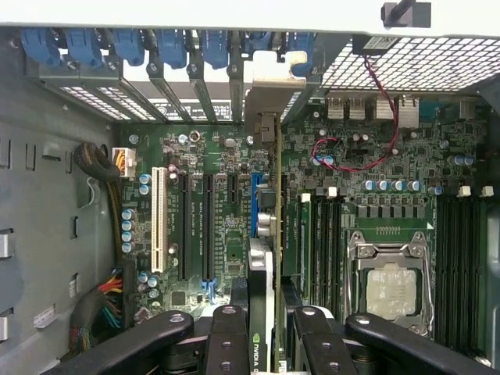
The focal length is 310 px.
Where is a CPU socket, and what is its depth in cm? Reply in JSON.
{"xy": [388, 285], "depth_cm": 26.2}
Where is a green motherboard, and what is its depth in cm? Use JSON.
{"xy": [227, 156], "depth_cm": 26.4}
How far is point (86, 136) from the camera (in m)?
0.215
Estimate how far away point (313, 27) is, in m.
0.114
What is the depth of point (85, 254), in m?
0.217
